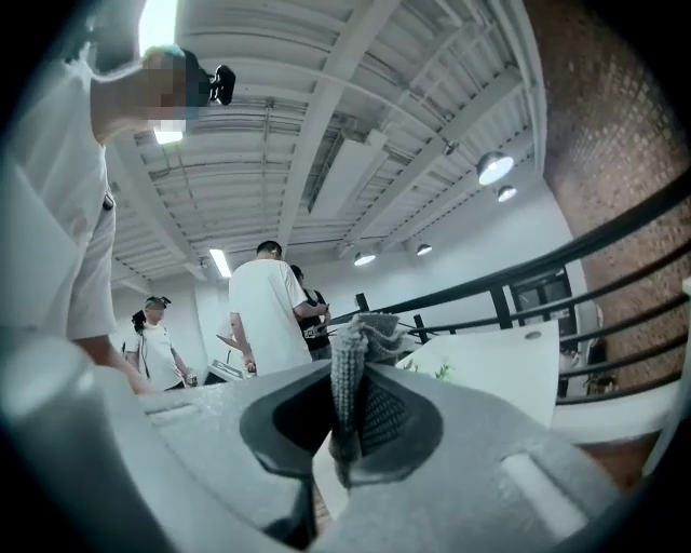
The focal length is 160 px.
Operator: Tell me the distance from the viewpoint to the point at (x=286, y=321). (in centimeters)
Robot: Close to 95.8 cm.
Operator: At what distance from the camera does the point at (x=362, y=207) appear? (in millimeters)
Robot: Its depth is about 3408 mm.
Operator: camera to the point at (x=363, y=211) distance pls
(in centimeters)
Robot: 354.9 cm or so.
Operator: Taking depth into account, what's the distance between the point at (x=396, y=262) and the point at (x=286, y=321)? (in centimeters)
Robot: The distance is about 579.6 cm.
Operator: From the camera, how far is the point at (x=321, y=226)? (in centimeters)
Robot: The depth is 360.3 cm.
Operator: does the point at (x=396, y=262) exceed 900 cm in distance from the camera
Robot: No.
